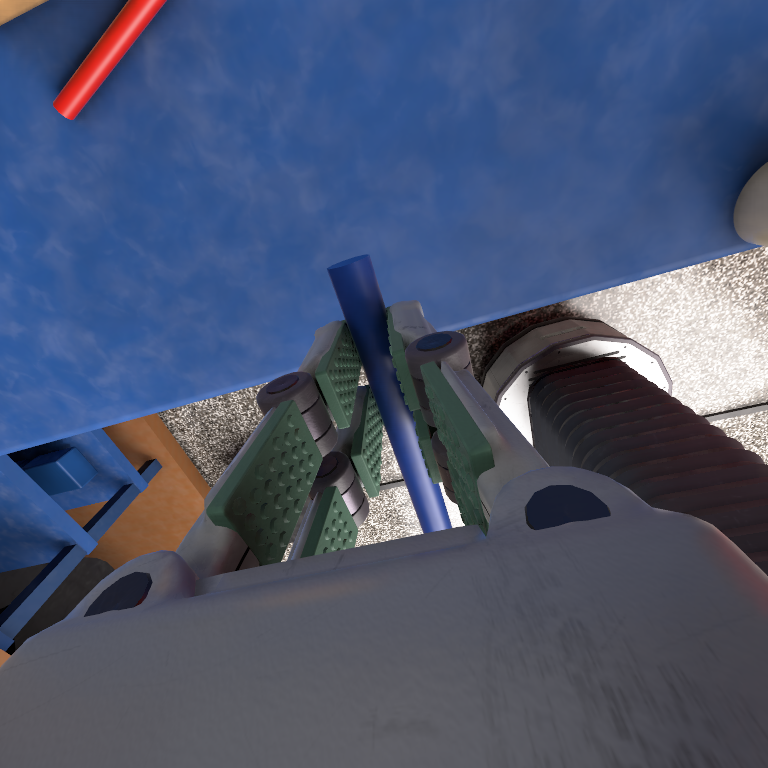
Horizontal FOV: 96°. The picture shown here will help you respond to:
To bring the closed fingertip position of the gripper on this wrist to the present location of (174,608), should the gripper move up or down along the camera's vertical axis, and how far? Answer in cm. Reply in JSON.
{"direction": "down", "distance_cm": 2.4}

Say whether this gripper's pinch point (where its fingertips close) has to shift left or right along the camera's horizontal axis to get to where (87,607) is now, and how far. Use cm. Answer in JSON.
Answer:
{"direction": "left", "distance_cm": 3.9}

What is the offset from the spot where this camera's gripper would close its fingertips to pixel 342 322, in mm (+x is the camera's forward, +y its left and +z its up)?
(2, 16, 25)

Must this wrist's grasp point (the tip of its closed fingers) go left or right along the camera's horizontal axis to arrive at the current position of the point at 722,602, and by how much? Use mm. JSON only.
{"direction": "right", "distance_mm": 24}

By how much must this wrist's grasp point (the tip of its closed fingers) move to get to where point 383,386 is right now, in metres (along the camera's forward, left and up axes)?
(0.007, 0.000, 0.001)

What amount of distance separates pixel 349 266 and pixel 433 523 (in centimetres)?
12.9

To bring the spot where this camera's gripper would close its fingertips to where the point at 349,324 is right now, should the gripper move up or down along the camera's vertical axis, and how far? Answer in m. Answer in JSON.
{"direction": "up", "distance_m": 0.024}

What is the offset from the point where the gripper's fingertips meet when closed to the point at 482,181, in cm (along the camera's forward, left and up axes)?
(21.7, -9.9, 20.6)

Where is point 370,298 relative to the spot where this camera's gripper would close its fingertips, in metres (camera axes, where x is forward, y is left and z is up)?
(-0.008, 0.005, 0.032)

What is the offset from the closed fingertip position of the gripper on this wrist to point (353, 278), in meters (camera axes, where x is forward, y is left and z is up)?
(-0.012, 0.011, 0.038)

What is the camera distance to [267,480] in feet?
0.225

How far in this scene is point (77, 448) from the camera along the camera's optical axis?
1309 millimetres

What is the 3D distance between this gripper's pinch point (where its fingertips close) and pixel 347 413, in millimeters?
29

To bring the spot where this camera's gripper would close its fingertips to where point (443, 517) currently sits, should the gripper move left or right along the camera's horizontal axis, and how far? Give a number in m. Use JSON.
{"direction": "right", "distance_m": 0.030}

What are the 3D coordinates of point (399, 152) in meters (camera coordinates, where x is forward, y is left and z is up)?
(0.336, -0.015, 0.226)

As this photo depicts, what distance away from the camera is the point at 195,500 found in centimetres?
163.5

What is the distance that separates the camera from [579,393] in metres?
0.949

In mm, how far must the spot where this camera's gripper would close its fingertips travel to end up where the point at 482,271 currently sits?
308
